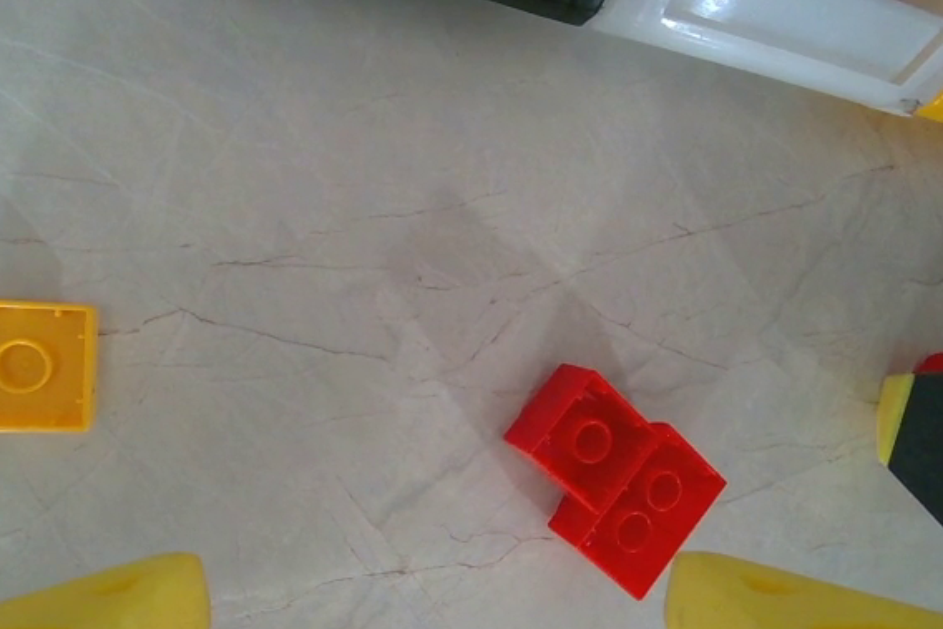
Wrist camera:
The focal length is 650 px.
Compute the lateral displacement of the red lego brick at <580, 430> from the center of the fingertips.
[A] left 4.3 cm
[B] right 4.3 cm
B
Compute the lateral displacement of the yellow tile at <19, 359> from the center of the fingertips.
[A] left 10.0 cm
[B] right 10.0 cm
A
The yellow tile at <19, 359> is how far from the camera?
[A] 111.4 cm
[B] 30.0 cm
[C] 57.8 cm
[D] 15.6 cm
D
